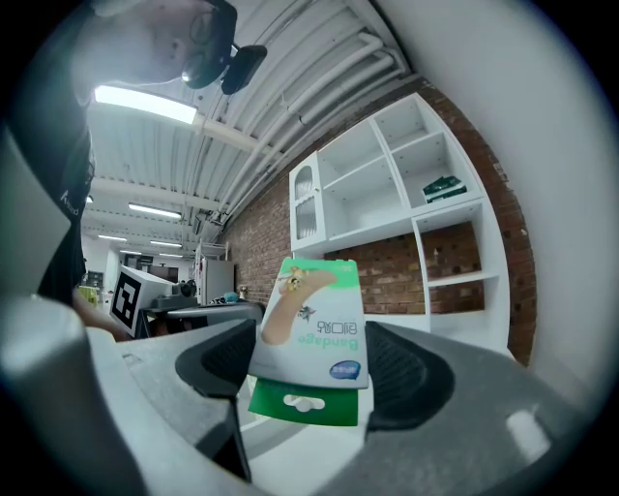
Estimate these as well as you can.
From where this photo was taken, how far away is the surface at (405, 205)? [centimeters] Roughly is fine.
I'd estimate 53 centimeters.

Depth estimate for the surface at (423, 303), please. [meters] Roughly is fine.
Somewhere near 0.66 meters.

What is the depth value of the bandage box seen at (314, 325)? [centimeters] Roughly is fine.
Depth: 9 centimeters.

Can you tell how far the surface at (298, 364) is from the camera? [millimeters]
72 millimeters.

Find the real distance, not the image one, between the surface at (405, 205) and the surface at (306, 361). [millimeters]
Just about 647 millimeters.

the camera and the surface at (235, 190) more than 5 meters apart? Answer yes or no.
no

